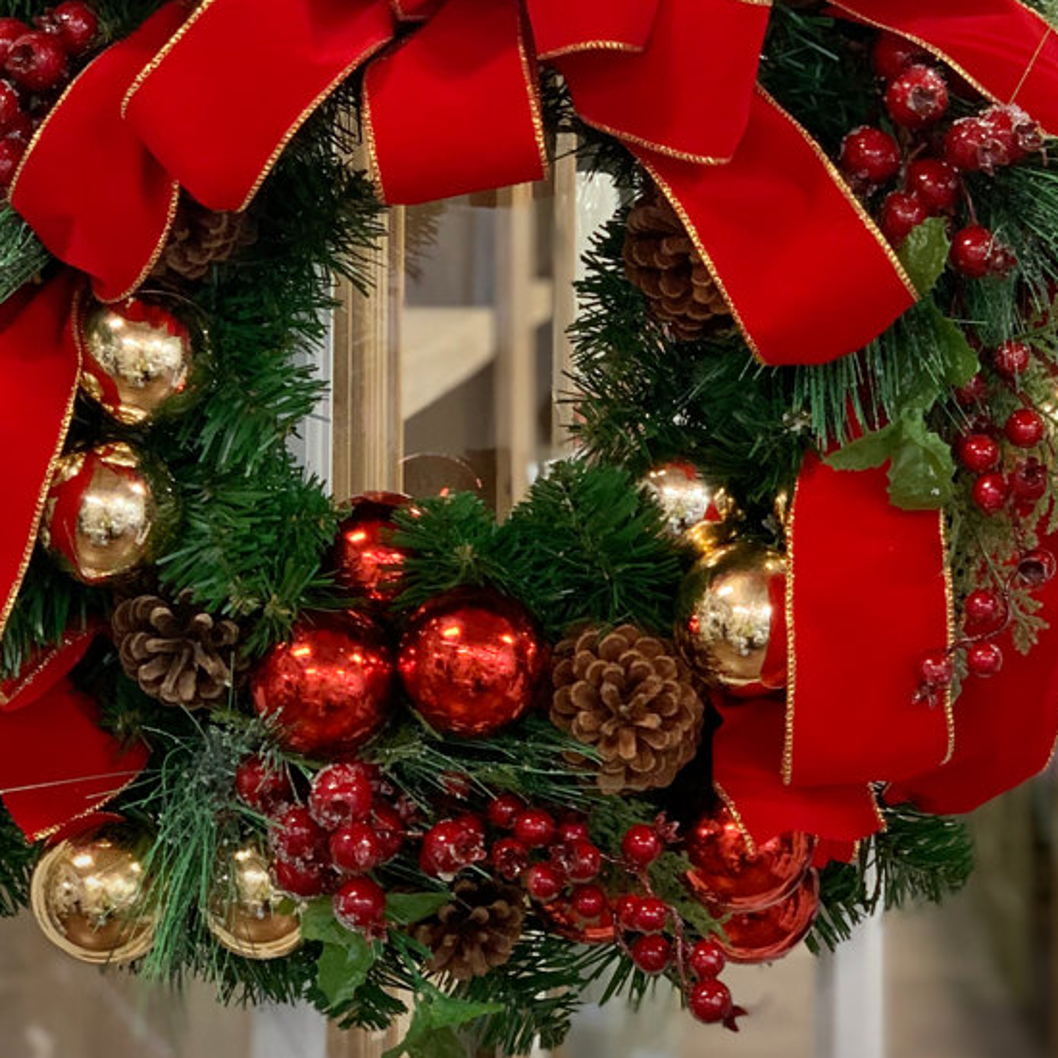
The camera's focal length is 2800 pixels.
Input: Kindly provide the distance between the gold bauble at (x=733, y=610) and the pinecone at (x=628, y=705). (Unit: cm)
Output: My estimate is 6 centimeters.
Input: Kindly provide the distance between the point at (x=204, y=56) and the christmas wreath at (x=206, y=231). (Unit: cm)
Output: My estimate is 8 centimeters.
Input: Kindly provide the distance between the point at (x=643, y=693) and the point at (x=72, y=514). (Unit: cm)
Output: My estimate is 23 centimeters.
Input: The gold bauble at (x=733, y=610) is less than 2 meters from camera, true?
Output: Yep.
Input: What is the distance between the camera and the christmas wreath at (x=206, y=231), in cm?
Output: I'd estimate 111 centimeters.
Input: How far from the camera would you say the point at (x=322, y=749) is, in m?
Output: I'd say 1.10 meters.
